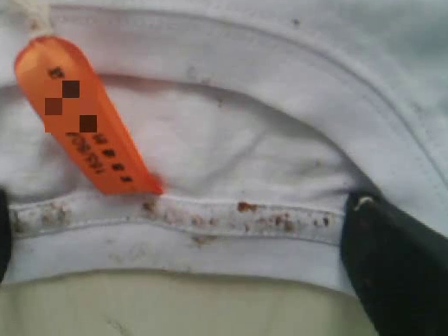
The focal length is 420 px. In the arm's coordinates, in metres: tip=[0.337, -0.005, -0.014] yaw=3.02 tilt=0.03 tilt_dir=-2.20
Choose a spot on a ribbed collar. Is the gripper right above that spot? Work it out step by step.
Ribbed collar: at (184, 224)
Where the gripper would land: (179, 211)
Error right in the image ≈ 0.002 m
Error up in the image ≈ -0.005 m
Image right, in the arm's axes = (cos(yaw), sin(yaw)) = (cos(3.02), sin(3.02)) = (-0.993, 0.121)
Image up, in the arm's axes = (-sin(yaw), cos(yaw)) = (-0.121, -0.993)
Move = error right × image right + error up × image up = 0.002 × (-0.993, 0.121) + (-0.005) × (-0.121, -0.993) = (-0.001, 0.005) m
Goal = tip + move = (0.337, -0.005) + (-0.001, 0.005) = (0.336, 0.000) m
Length of the move = √((-0.001)² + 0.005²) = 0.005 m
Lined up (within 0.02 m)? 0.005 < 0.02, so yes
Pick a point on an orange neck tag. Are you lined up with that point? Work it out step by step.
Orange neck tag: at (85, 120)
Where the gripper would land: (179, 211)
Error right in the image ≈ -0.023 m
Error up in the image ≈ 0.032 m
Image right, in the arm's axes = (cos(yaw), sin(yaw)) = (cos(3.02), sin(3.02)) = (-0.993, 0.121)
Image up, in the arm's axes = (-sin(yaw), cos(yaw)) = (-0.121, -0.993)
Move = error right × image right + error up × image up = -0.023 × (-0.993, 0.121) + 0.032 × (-0.121, -0.993) = (0.019, -0.035) m
Goal = tip + move = (0.337, -0.005) + (0.019, -0.035) = (0.356, -0.040) m
Length of the move = √(0.019² + (-0.035)²) = 0.040 m
Lined up (within 0.02 m)? 0.040 ≥ 0.02, so no
